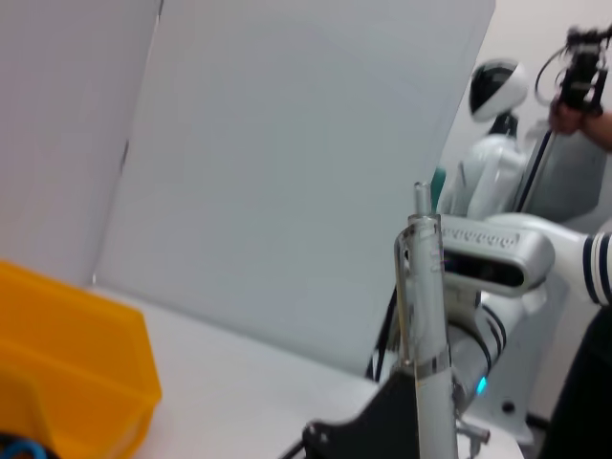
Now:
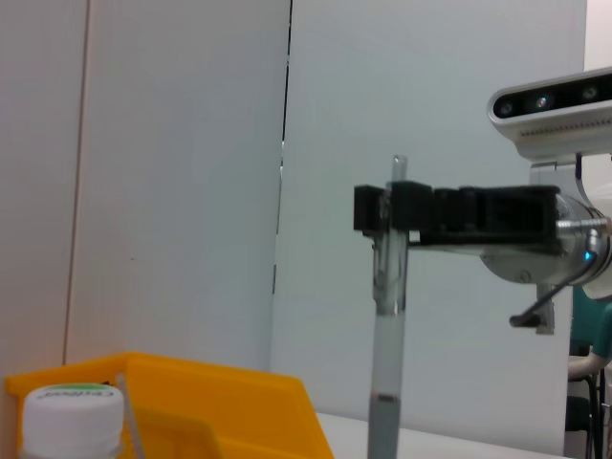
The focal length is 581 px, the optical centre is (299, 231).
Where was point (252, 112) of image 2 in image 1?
out of view
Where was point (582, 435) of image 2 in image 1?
hidden
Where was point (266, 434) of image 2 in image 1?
[94, 362]
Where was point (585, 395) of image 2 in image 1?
hidden
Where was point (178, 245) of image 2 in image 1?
[18, 115]
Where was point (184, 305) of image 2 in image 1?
[15, 185]
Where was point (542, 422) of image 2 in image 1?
[358, 347]
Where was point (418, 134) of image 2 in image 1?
[319, 42]
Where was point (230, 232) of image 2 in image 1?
[86, 104]
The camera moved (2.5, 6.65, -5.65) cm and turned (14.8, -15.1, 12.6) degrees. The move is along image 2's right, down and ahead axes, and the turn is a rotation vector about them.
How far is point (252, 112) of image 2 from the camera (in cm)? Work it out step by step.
Match in image 1: out of view, so can't triangulate
Estimated depth: about 79.0 cm
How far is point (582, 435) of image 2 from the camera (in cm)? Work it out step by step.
Match in image 1: hidden, so can't triangulate
Estimated depth: about 212.5 cm
